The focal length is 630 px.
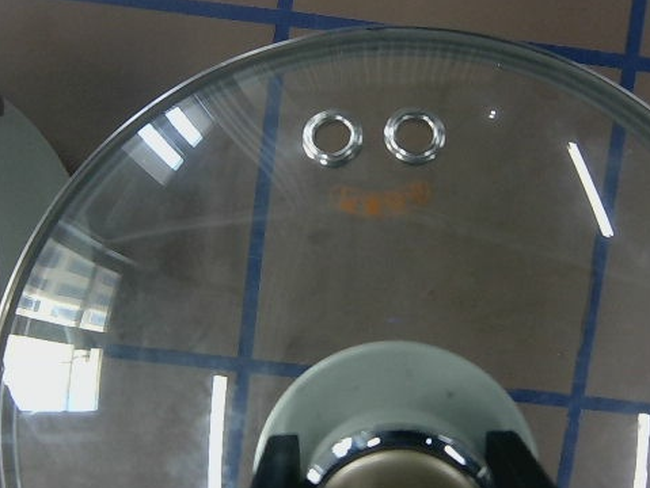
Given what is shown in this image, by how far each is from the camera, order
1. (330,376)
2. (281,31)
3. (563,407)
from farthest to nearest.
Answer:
(563,407), (281,31), (330,376)

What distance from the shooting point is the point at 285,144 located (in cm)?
22.3

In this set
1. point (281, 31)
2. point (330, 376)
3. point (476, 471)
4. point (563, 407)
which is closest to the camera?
point (476, 471)

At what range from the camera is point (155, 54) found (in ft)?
1.365

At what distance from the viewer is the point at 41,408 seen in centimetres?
21.3

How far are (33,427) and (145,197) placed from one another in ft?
0.276

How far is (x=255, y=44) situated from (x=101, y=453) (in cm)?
28.2

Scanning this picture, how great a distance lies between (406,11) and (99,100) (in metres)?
0.212

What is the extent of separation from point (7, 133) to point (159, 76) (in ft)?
0.353

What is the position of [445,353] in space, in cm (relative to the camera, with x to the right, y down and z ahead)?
(3.0, 2.7, 15.6)

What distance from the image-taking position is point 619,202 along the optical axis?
20.5cm

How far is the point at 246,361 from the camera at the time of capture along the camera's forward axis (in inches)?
12.94

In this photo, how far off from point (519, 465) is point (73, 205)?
0.157m

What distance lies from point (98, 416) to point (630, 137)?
20.4 cm

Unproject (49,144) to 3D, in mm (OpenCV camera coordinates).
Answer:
(-183, -67, 424)

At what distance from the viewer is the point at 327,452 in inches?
5.39

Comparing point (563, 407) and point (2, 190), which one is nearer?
point (2, 190)

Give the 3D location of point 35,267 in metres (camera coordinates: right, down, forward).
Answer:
(-0.094, 0.008, 0.207)

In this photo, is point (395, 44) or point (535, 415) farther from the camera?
point (535, 415)

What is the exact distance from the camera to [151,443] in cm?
24.4

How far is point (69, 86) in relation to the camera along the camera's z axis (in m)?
0.419

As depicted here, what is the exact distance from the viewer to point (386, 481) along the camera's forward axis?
12.7cm

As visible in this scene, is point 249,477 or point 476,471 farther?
point 249,477
